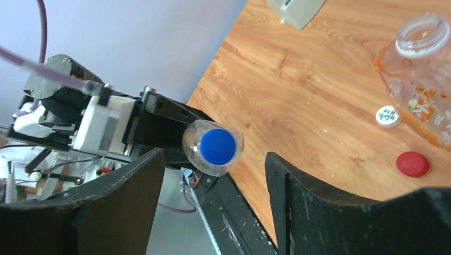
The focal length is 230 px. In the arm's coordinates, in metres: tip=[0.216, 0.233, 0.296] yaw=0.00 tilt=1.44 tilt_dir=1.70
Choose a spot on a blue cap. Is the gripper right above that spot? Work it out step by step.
Blue cap: at (218, 144)
Spot straight below the gripper: (369, 205)
Gap right in the picture ≈ -0.017 m
Gap up in the picture ≈ 0.018 m
Picture right, in the arm's axes = (cos(yaw), sin(yaw)) = (cos(0.00), sin(0.00)) = (1.000, 0.000)
Picture up, in the arm's axes = (-sin(yaw), cos(yaw)) = (0.000, 1.000)
Move = gap right * picture right + gap up * picture up = -0.017 * (1.000, 0.000) + 0.018 * (0.000, 1.000) = (-0.017, 0.018) m
Target = tip + move = (0.216, 0.233) + (-0.017, 0.018) = (0.199, 0.251) m
Distance to move = sqrt((-0.017)^2 + 0.018^2) = 0.025 m
Lined up (within 0.02 m)? 0.025 >= 0.02, so no
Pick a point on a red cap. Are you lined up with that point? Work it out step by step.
Red cap: at (412, 164)
Spot straight below the gripper: (369, 205)
Gap right in the picture ≈ 0.065 m
Gap up in the picture ≈ 0.040 m
Picture right, in the arm's axes = (cos(yaw), sin(yaw)) = (cos(0.00), sin(0.00)) = (1.000, 0.000)
Picture up, in the arm's axes = (-sin(yaw), cos(yaw)) = (0.000, 1.000)
Move = gap right * picture right + gap up * picture up = 0.065 * (1.000, 0.000) + 0.040 * (0.000, 1.000) = (0.065, 0.040) m
Target = tip + move = (0.216, 0.233) + (0.065, 0.040) = (0.281, 0.273) m
Distance to move = sqrt(0.065^2 + 0.040^2) = 0.076 m
Lined up (within 0.02 m)? 0.076 >= 0.02, so no
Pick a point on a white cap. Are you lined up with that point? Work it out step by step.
White cap: at (387, 116)
Spot straight below the gripper: (369, 205)
Gap right in the picture ≈ 0.061 m
Gap up in the picture ≈ 0.112 m
Picture right, in the arm's axes = (cos(yaw), sin(yaw)) = (cos(0.00), sin(0.00)) = (1.000, 0.000)
Picture up, in the arm's axes = (-sin(yaw), cos(yaw)) = (0.000, 1.000)
Move = gap right * picture right + gap up * picture up = 0.061 * (1.000, 0.000) + 0.112 * (0.000, 1.000) = (0.061, 0.112) m
Target = tip + move = (0.216, 0.233) + (0.061, 0.112) = (0.277, 0.345) m
Distance to move = sqrt(0.061^2 + 0.112^2) = 0.128 m
Lined up (within 0.02 m)? 0.128 >= 0.02, so no
